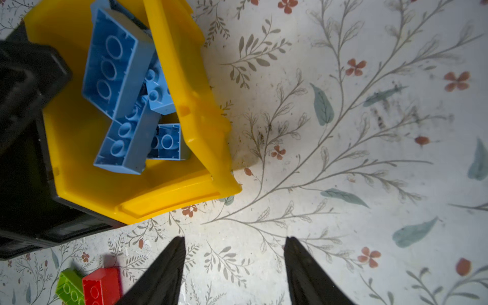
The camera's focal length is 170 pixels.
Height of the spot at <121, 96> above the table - 2.4 inches
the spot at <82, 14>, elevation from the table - 2.5 inches
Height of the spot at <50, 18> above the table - 3.0 inches
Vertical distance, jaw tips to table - 2.7 inches
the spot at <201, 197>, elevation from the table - 1.3 inches
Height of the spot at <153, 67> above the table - 1.8 inches
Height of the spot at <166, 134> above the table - 0.9 inches
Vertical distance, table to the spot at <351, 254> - 0.0 inches
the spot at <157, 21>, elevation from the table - 3.0 inches
